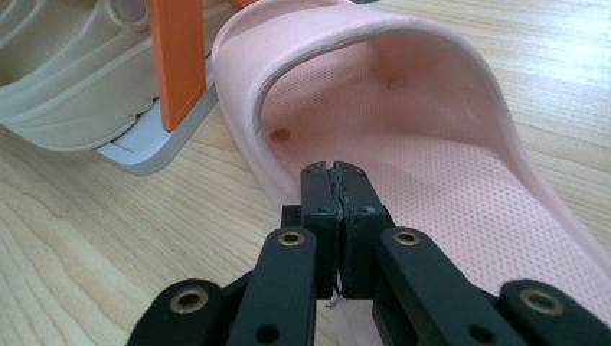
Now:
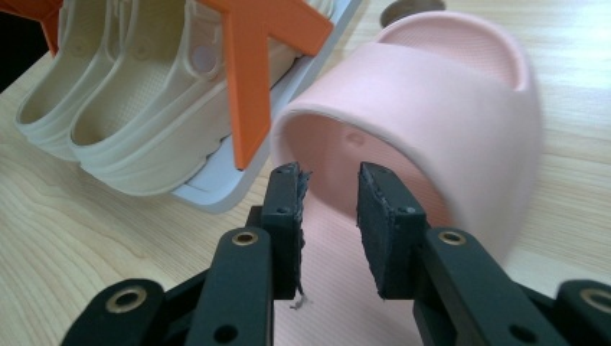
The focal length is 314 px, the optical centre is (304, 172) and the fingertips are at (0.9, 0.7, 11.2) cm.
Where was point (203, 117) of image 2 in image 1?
[132, 71]
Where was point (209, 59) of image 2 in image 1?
[137, 7]
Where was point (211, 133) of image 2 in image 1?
[141, 90]
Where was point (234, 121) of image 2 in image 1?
[160, 77]
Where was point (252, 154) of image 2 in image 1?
[182, 116]
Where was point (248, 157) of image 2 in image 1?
[177, 119]
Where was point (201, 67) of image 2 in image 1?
[126, 14]
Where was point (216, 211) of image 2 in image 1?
[141, 172]
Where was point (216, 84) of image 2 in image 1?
[147, 37]
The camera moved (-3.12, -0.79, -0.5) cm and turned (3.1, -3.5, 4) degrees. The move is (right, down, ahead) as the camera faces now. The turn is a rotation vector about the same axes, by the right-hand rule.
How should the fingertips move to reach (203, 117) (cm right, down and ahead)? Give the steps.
Same point in image 1: (132, 71)
Lens distortion: small
Corrected for the turn = (132, 71) rotated by (-3.1, 3.5, -4) degrees = (153, 103)
Shift in x = 153 - 203 = -50 px
Pixels from centre = 153 - 304 = -151 px
Depth = (focal length * move right - pixels from centre * move ahead) / shift = (314 * (-3.12) - (-151) * (-0.5)) / (-50) = (-979.68 - 75.5) / (-50) = -1055.18 / (-50) = 21.1 cm
Right of the camera = (x - centre x) * depth / focal length = (203 - 304) * 21.1 / 314 = -6.8 cm
Down from the camera = (y - centre y) * depth / focal length = (117 - 172) * 21.1 / 314 = -3.7 cm
Offset = (right, down, depth) - fingertips = (-6.8, -3.7, 21.1) - (0.9, 0.7, 11.2) = (-7.7, -4.4, 9.9) cm
Between the fingers? no
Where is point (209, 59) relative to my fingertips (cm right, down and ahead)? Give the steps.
Same point in image 1: (137, 7)
Lens distortion: small
Corrected for the turn = (137, 7) rotated by (-3.1, 3.5, -4) degrees = (155, 43)
Shift in x = 155 - 209 = -54 px
Pixels from centre = 155 - 304 = -149 px
Depth = (focal length * move right - pixels from centre * move ahead) / shift = (314 * (-3.12) - (-149) * (-0.5)) / (-54) = (-979.68 - 74.5) / (-54) = -1054.18 / (-54) = 19.5 cm
Right of the camera = (x - centre x) * depth / focal length = (209 - 304) * 19.5 / 314 = -5.9 cm
Down from the camera = (y - centre y) * depth / focal length = (59 - 172) * 19.5 / 314 = -7.0 cm
Offset = (right, down, depth) - fingertips = (-5.9, -7.0, 19.5) - (0.9, 0.7, 11.2) = (-6.8, -7.7, 8.3) cm
Between the fingers? no
